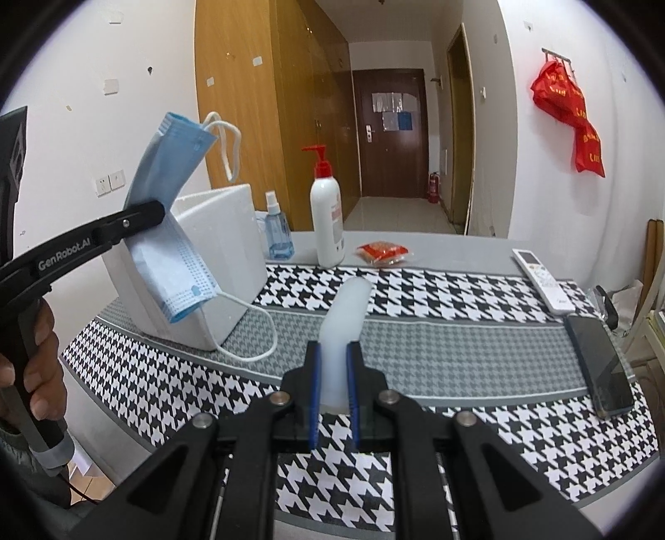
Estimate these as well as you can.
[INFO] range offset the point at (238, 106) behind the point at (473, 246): 73.2 centimeters.
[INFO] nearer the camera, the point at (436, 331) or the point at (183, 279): The point at (183, 279).
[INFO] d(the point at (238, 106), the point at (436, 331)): 160.1 centimeters.
